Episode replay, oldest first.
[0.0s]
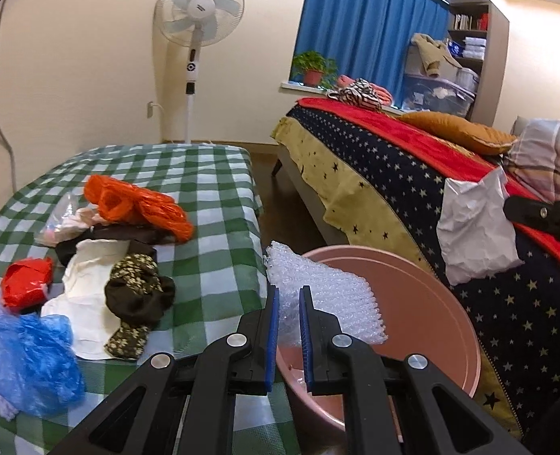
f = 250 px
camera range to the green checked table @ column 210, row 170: 0.425 m.
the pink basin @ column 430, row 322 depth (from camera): 0.275 m.
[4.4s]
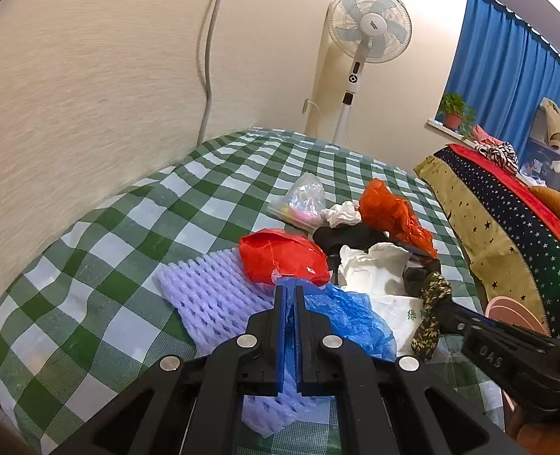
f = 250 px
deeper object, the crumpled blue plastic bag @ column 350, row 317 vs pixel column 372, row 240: Pixel column 372, row 240.
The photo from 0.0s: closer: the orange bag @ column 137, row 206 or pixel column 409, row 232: The orange bag @ column 137, row 206.
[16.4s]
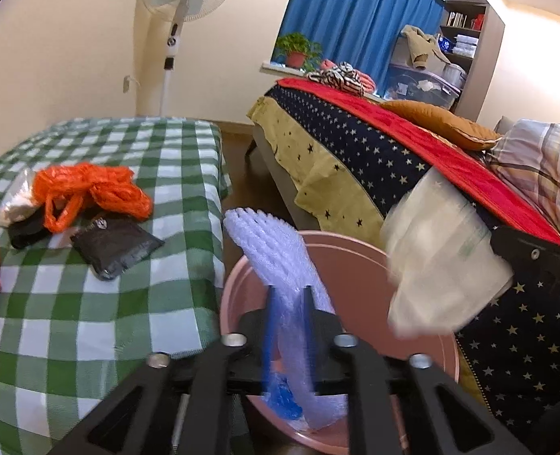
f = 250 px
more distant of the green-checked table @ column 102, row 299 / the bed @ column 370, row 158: The bed.
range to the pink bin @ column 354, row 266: 0.311 m.
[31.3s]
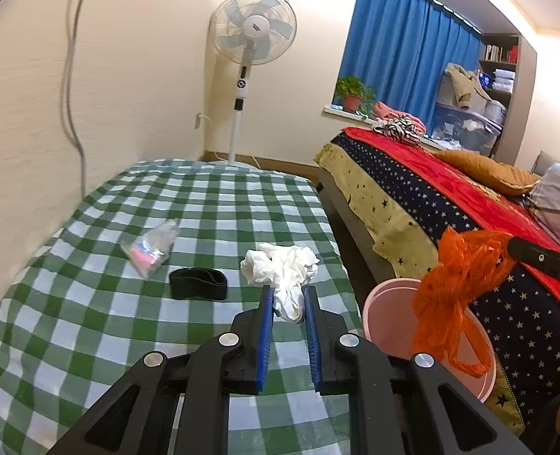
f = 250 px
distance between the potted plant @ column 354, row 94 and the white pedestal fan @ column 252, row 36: 0.975 m.
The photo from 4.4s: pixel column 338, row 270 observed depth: 0.225 m.
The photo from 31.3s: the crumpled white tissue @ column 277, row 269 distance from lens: 0.133 m.
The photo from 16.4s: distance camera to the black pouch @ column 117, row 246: 0.185 m.
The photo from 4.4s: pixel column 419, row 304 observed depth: 0.198 m.
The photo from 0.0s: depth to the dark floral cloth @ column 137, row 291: 0.157 m.
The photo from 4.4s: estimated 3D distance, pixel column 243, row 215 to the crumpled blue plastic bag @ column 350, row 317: 0.170 m.
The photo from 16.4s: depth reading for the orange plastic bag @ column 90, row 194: 0.193 m.
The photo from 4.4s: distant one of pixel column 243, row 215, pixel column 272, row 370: Pixel column 243, row 215.
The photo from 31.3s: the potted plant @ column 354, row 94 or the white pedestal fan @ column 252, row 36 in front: The white pedestal fan.
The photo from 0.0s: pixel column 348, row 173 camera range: 0.526 m.
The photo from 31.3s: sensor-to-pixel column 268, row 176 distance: 0.599 m.
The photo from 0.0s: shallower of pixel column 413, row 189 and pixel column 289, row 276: Pixel column 289, row 276.
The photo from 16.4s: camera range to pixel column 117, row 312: 0.141 m.
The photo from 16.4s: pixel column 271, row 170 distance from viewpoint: 0.849 m.
